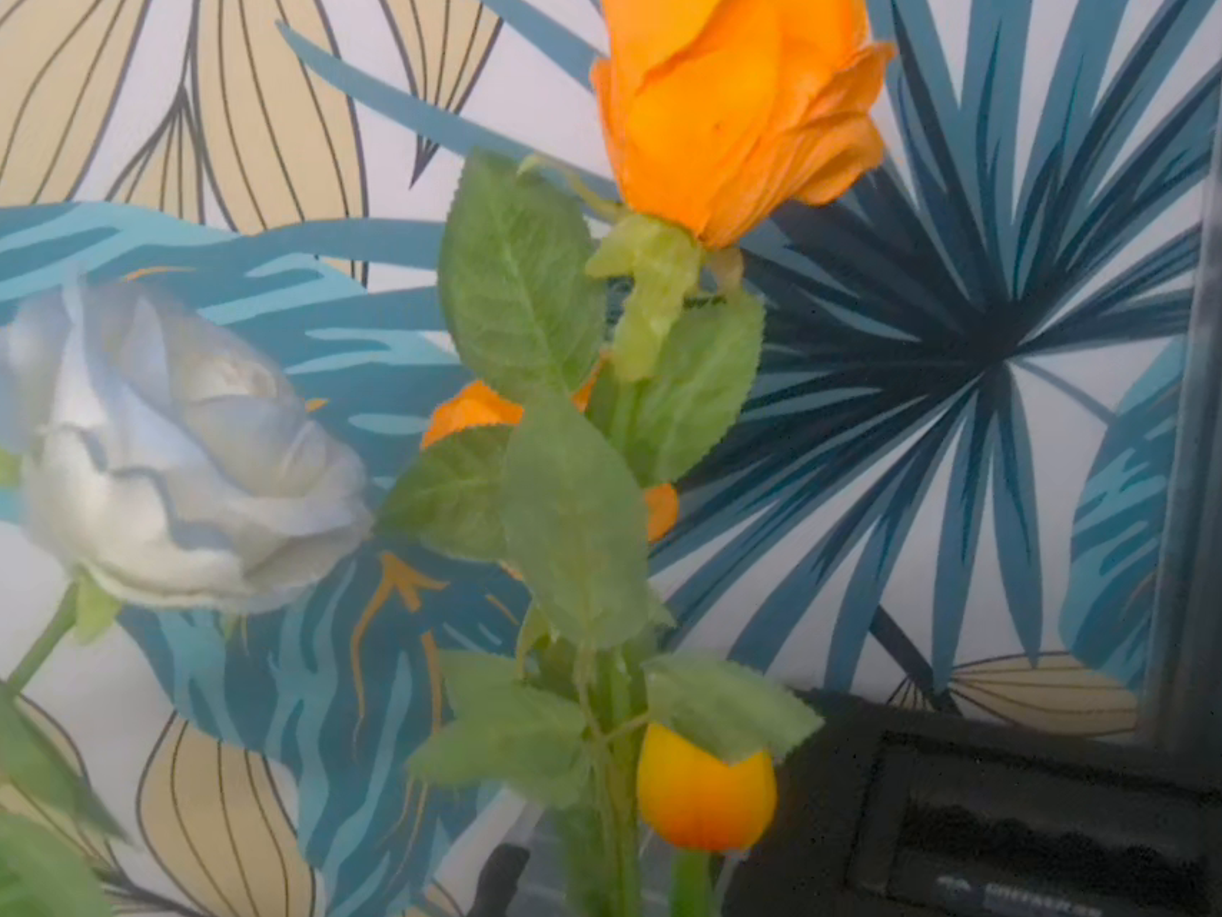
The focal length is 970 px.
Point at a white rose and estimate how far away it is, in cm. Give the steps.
Position in the image: (185, 482)
Opposite edges: (47, 550), (262, 356)
Size in the image = √((262 - 47)² + (550 - 356)²) = 290 px
Physical size ≈ 5.4 cm
Distance = focal length × physical size / size in the image = 970 × 5.4 / 290 = 18.1 cm
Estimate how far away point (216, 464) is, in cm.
18.3
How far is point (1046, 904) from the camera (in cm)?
32.8
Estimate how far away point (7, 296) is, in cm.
39.9
